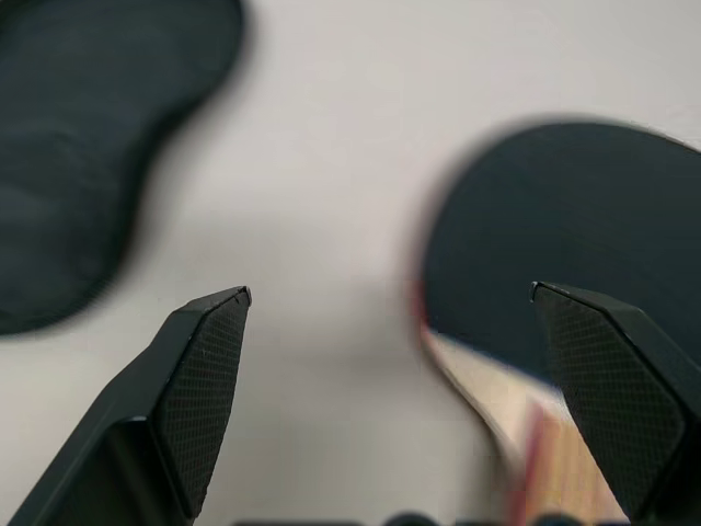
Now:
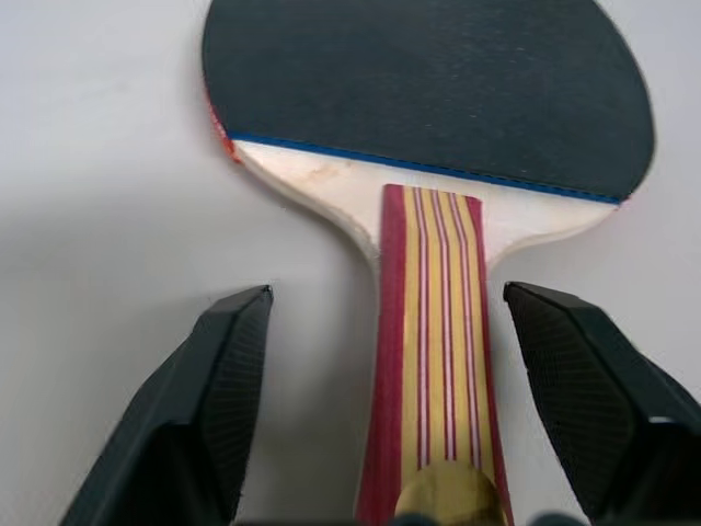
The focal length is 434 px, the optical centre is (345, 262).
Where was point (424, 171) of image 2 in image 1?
hidden
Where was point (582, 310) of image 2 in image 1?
on the gripper
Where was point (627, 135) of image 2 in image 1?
out of view
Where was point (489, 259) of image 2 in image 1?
hidden
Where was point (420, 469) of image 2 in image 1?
out of view
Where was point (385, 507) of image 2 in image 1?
on the gripper
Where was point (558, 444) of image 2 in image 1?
on the gripper
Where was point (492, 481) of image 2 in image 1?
on the gripper
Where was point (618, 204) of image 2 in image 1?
out of view
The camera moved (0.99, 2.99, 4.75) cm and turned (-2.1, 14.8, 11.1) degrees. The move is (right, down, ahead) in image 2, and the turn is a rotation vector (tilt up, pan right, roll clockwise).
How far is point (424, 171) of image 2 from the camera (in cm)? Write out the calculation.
Match in image 1: hidden, so can't triangulate
Depth ≈ 11.6 cm
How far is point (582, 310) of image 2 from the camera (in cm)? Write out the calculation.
Match in image 1: it moves with the camera, so can't triangulate
Depth ≈ 7.8 cm
